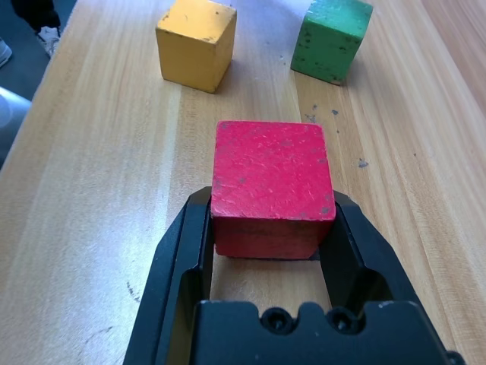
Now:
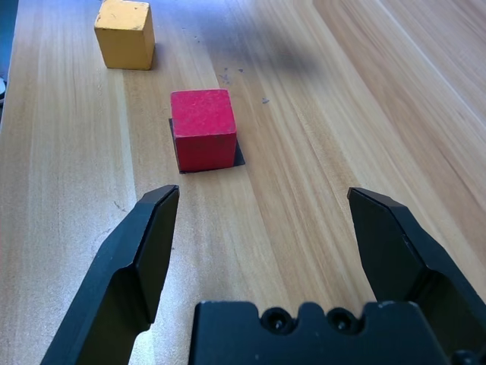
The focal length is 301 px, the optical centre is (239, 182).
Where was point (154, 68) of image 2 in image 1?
[222, 91]
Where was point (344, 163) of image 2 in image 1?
[474, 291]
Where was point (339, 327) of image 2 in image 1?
on the gripper
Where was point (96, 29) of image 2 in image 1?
[157, 30]
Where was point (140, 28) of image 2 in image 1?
[213, 40]
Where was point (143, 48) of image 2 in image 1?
[211, 65]
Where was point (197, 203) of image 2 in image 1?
hidden
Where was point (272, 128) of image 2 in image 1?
[369, 209]
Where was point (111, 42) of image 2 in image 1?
[173, 50]
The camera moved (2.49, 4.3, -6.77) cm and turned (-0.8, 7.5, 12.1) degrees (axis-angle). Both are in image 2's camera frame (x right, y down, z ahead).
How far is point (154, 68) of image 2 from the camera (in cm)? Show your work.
Same point in image 1: (222, 91)
Lens distortion: small
With the camera's turn undone = (222, 91) rotated by (0.8, -7.5, -12.1) degrees = (162, 94)
Shift in y = 94 − 68 = 26 px
Pixels from centre = 94 − 182 = -88 px
Depth = (focal length × move down − pixels from centre × move ahead) / shift = (301 × 4.3 − (-88) × (-6.77)) / 26 = (1294.3 − 595.76) / 26 = 698.54 / 26 = 26.9 cm
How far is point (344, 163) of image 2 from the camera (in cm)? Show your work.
Same point in image 1: (474, 291)
Lens distortion: small
With the camera's turn undone = (474, 291) rotated by (0.8, -7.5, -12.1) degrees = (431, 234)
Shift in x = 431 − 344 = 87 px
Pixels from centre = 431 − 239 = 192 px
Depth = (focal length × move right − pixels from centre × move ahead) / shift = (301 × 2.49 − 192 × (-6.77)) / 87 = (749.49 − (-1299.84)) / 87 = 2049.33 / 87 = 23.6 cm
